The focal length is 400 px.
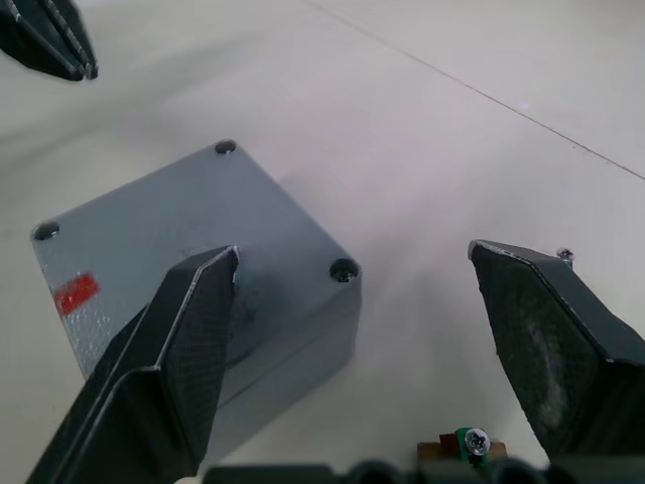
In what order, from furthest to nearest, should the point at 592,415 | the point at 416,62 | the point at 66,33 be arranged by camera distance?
1. the point at 416,62
2. the point at 66,33
3. the point at 592,415

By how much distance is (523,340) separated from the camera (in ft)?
0.251

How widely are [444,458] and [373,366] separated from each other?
36mm

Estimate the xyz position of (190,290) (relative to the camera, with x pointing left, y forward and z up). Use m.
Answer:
(0.025, 0.073, -0.010)

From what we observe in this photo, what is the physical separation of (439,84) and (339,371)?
197 millimetres

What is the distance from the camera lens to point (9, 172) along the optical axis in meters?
0.211

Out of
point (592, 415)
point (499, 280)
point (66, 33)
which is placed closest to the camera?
point (592, 415)

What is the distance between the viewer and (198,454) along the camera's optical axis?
0.069 meters

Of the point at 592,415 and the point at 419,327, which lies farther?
the point at 419,327

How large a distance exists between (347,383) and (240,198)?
0.237 ft

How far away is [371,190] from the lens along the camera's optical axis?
7.64 inches

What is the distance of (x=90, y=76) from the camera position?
12.0cm

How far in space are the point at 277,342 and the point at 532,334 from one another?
5.4cm

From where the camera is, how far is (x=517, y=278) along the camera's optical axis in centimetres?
7.8

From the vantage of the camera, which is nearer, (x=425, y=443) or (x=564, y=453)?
(x=564, y=453)

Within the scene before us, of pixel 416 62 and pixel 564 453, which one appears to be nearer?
pixel 564 453

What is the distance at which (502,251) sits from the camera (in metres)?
0.084

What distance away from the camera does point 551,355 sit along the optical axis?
6.8 cm

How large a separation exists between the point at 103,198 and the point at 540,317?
0.405 ft

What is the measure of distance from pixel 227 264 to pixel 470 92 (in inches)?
8.35

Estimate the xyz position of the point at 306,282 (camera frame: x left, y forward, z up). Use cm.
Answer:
(0.4, 10.1, -1.1)

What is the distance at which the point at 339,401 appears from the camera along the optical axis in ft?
0.436

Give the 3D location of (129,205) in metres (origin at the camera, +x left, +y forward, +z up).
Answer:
(0.060, 0.121, 0.010)
